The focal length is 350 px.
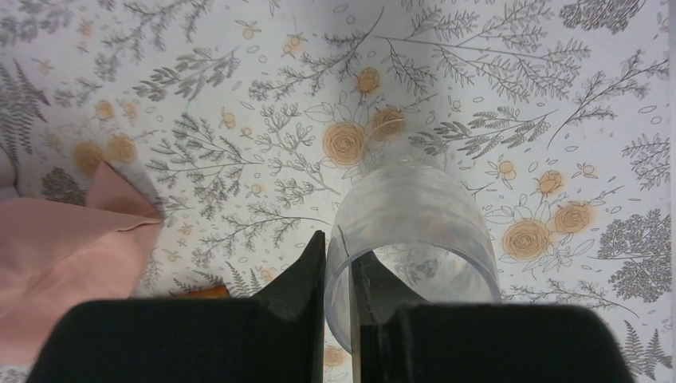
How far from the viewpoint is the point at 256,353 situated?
1.21 inches

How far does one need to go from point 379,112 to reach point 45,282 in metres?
0.390

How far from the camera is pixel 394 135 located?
29.2 cm

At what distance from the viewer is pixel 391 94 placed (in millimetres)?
281

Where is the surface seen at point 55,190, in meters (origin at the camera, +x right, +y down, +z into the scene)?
(-0.307, -0.006, 0.366)

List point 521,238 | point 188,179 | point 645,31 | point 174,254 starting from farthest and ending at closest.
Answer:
point 174,254, point 188,179, point 521,238, point 645,31

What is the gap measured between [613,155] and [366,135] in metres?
0.198

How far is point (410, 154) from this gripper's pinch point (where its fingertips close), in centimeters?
16.6

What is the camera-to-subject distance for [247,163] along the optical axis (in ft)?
1.054

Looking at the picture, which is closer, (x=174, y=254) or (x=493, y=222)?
(x=493, y=222)

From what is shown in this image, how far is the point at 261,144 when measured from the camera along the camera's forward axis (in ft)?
1.027

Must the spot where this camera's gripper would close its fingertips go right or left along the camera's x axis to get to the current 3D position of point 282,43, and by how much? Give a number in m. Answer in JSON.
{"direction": "left", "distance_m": 0.047}

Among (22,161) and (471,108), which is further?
(22,161)

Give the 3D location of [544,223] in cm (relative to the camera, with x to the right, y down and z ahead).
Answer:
(17.7, 2.5, 29.8)

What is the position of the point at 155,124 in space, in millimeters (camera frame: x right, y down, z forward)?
(-175, -67, 322)

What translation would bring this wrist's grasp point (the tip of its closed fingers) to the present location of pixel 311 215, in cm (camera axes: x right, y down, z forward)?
(-2.8, 0.0, 18.0)

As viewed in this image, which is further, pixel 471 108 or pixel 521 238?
pixel 521 238

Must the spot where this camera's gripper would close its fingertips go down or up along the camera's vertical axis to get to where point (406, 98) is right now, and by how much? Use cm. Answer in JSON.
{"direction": "up", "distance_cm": 9.7}

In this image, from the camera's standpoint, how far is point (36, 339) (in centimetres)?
37.2

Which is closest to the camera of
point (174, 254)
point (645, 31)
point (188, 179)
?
point (645, 31)

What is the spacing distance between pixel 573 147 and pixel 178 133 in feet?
1.126

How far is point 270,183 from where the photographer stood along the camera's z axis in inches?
12.78

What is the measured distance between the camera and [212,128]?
315 millimetres

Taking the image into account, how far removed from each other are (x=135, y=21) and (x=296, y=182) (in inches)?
7.62

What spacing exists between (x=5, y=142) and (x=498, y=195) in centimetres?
49.1

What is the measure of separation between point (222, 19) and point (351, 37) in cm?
10.7

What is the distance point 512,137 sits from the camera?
278mm
